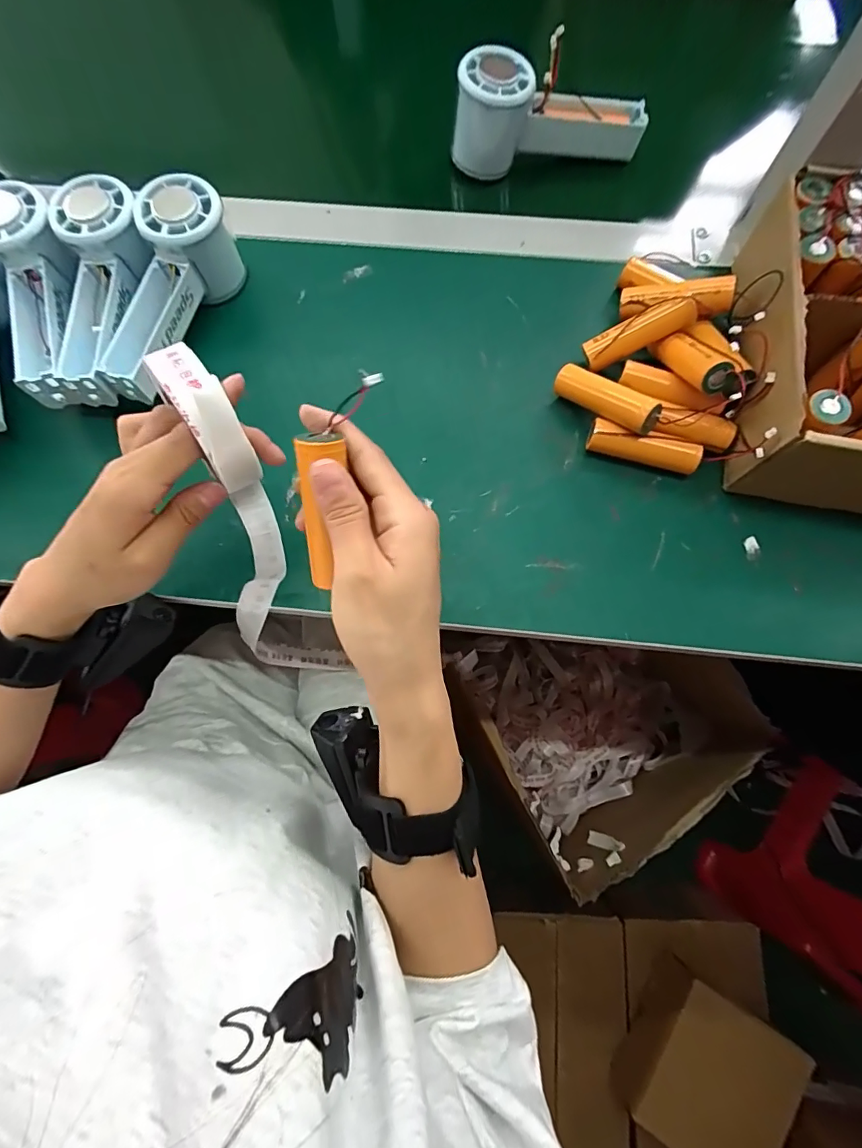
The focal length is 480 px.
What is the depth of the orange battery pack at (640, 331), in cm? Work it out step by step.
Edge pixels: (586, 361), (696, 303)
Physical span ~ 8.6 cm
Span in the image = sqrt((696 - 586)**2 + (361 - 303)**2) = 124 px
Depth = focal length * physical span / span in the image = 480 * 8.6 / 124 = 33.3 cm
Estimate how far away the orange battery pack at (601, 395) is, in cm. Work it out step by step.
Edge pixels: (555, 377), (656, 422)
Physical span ~ 7.4 cm
Span in the image = sqrt((656 - 555)**2 + (422 - 377)**2) = 111 px
Depth = focal length * physical span / span in the image = 480 * 7.4 / 111 = 32.0 cm
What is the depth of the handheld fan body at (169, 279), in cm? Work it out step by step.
Edge pixels: (196, 176), (147, 404)
Physical span ~ 16.3 cm
Span in the image = sqrt((196 - 147)**2 + (404 - 176)**2) = 233 px
Depth = focal length * physical span / span in the image = 480 * 16.3 / 233 = 33.6 cm
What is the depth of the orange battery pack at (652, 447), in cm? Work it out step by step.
Edge pixels: (589, 433), (701, 462)
Physical span ~ 7.8 cm
Span in the image = sqrt((701 - 589)**2 + (462 - 433)**2) = 116 px
Depth = focal length * physical span / span in the image = 480 * 7.8 / 116 = 32.3 cm
